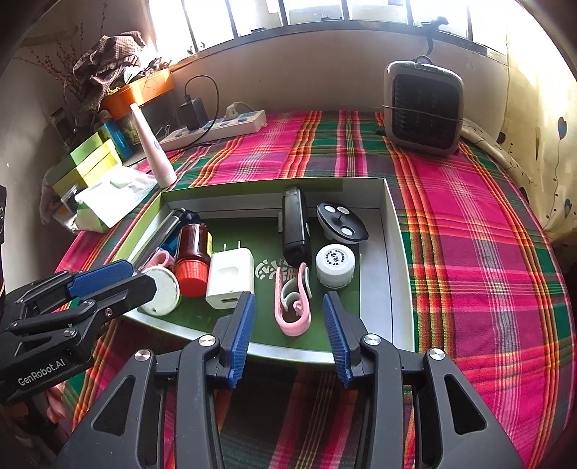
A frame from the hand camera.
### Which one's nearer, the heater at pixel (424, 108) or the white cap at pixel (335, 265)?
the white cap

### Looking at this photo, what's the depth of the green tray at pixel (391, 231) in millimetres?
151 mm

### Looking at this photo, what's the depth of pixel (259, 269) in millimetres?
175 mm

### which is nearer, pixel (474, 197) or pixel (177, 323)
pixel (177, 323)

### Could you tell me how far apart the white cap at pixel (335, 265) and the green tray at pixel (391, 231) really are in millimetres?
52 mm

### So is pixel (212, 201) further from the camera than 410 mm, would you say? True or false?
false

